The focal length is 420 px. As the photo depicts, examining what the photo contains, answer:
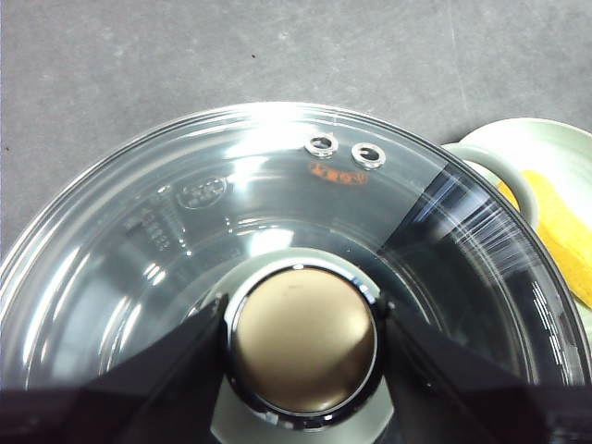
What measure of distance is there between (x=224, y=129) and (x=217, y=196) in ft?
0.10

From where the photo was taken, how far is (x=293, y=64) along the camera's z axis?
411 millimetres

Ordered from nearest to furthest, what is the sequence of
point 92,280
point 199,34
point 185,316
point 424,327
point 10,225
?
1. point 424,327
2. point 92,280
3. point 185,316
4. point 10,225
5. point 199,34

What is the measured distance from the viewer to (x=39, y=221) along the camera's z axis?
7.10 inches

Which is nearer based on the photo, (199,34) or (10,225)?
(10,225)

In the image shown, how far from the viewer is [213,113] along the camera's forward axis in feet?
0.68

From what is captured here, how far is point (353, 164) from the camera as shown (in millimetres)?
203

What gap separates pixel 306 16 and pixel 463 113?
0.19m

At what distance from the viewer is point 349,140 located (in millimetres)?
203

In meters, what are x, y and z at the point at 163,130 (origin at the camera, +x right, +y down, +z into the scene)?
(-0.066, -0.043, 0.198)

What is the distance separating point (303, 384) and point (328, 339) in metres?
0.01

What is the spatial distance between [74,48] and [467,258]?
1.300ft

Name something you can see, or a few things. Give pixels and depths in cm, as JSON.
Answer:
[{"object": "knob", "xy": [304, 341], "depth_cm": 11.4}]

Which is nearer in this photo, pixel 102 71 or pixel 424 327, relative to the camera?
pixel 424 327

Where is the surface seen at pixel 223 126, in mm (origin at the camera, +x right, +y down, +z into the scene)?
(-37, -45, 198)

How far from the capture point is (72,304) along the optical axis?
19.1 cm

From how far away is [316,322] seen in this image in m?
0.12

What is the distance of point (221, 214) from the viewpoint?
208mm
